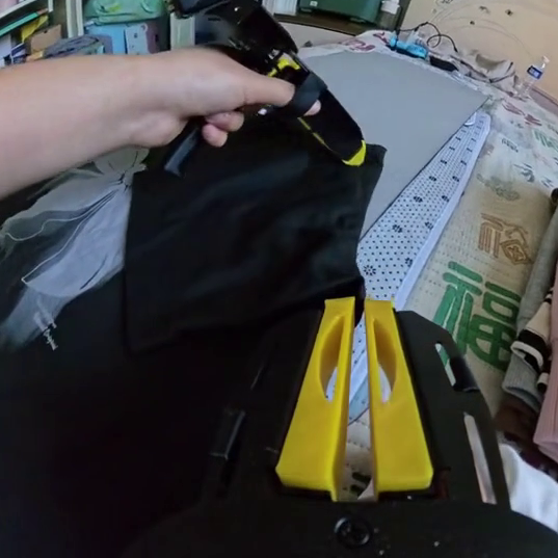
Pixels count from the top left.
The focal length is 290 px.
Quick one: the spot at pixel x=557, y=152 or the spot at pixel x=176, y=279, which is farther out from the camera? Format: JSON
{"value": "spot at pixel x=557, y=152"}

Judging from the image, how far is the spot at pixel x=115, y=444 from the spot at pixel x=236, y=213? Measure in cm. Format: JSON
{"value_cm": 22.7}

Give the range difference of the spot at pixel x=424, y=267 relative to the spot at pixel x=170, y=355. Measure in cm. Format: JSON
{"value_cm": 6.7}

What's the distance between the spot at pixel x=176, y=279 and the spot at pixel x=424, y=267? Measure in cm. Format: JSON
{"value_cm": 24.6}

